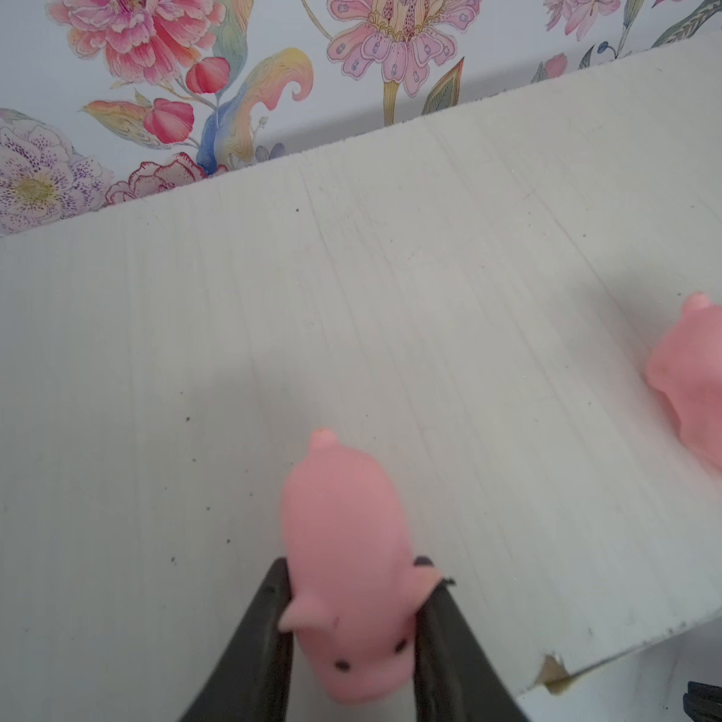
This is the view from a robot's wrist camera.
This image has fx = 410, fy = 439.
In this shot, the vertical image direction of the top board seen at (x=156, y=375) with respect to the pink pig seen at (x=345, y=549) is up.
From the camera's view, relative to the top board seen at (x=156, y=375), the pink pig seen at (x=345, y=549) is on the right.
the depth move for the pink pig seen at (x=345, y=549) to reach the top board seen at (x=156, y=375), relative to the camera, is farther
